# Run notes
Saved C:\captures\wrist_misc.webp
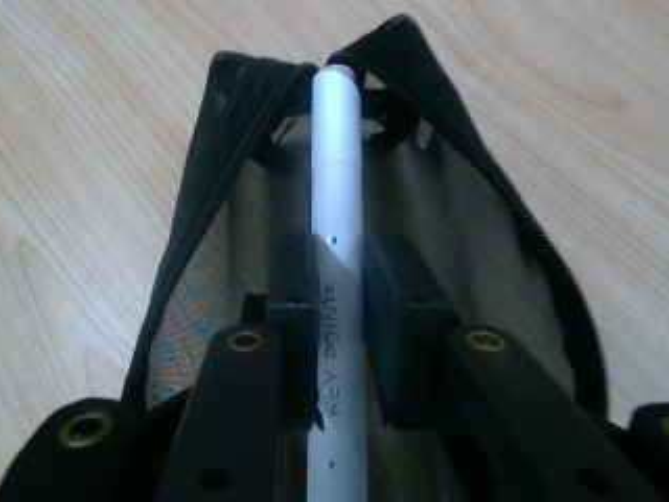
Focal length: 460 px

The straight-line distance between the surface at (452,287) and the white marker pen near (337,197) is 78 millimetres.
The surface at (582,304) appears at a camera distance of 163 millimetres.
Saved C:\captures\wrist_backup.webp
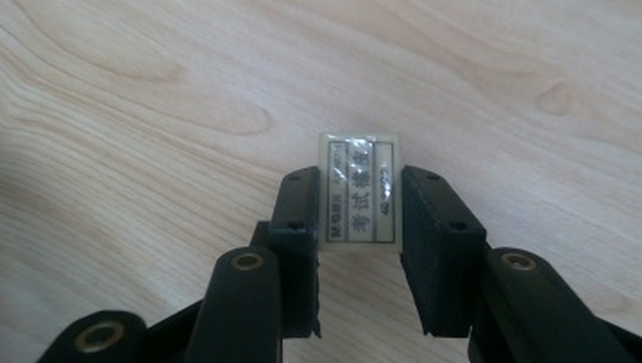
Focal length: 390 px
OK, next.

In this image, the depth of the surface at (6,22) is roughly 159 millimetres.
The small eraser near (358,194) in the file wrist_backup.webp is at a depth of 104 millimetres.
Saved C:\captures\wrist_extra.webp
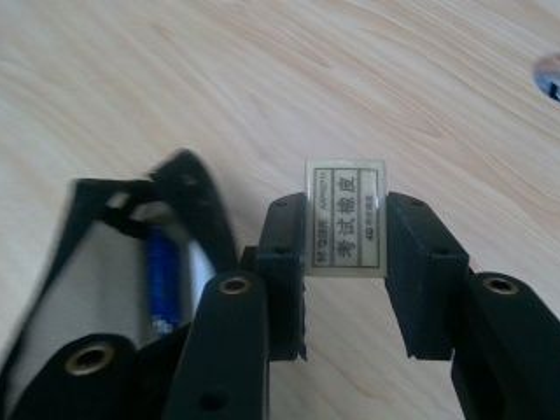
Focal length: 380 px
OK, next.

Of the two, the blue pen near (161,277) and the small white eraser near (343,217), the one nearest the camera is the small white eraser.
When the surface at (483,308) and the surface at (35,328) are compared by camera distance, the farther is the surface at (35,328).
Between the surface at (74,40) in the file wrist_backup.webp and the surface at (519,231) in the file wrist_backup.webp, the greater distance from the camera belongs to the surface at (74,40) in the file wrist_backup.webp.
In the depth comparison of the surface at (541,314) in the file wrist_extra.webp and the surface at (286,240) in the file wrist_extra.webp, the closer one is the surface at (541,314) in the file wrist_extra.webp.
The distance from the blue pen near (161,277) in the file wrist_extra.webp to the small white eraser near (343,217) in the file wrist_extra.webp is 154 millimetres.
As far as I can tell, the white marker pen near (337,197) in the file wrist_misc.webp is 110 millimetres from the camera.
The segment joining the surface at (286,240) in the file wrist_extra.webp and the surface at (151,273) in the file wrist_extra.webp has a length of 170 millimetres.
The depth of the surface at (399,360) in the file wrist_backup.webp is 122 millimetres.
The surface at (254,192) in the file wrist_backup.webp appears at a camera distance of 138 millimetres.
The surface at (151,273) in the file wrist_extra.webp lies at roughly 229 millimetres from the camera.
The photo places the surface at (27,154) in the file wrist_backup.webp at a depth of 144 millimetres.
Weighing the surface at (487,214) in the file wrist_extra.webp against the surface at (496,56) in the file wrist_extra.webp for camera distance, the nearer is the surface at (487,214) in the file wrist_extra.webp.
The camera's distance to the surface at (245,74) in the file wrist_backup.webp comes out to 150 millimetres.
